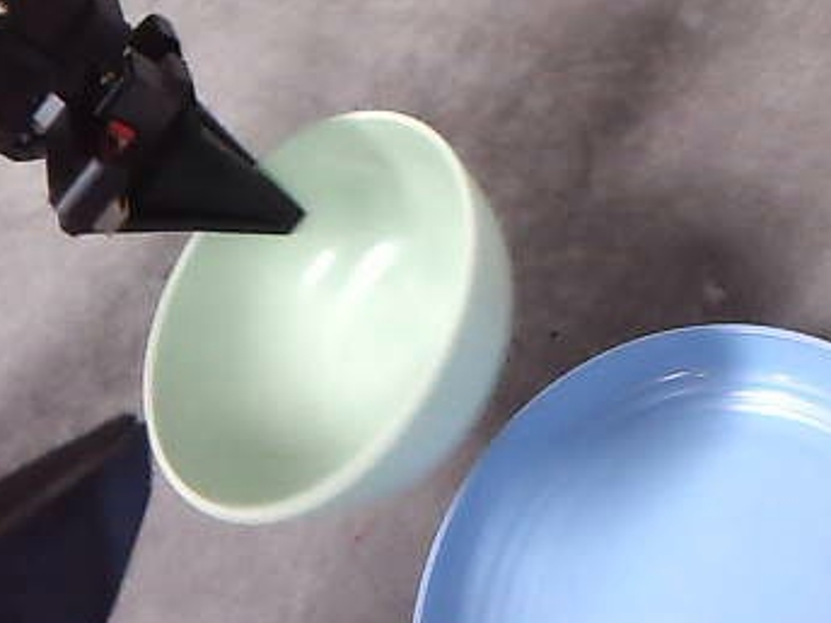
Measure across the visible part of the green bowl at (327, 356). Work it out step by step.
Real size ≈ 12.6 cm
Edge pixels: (176, 487), (476, 187)
Size in pixels = √((476 − 176)² + (487 − 187)²) = 424 px
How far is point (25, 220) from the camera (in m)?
0.639
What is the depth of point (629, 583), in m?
0.368
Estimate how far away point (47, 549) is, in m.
0.101
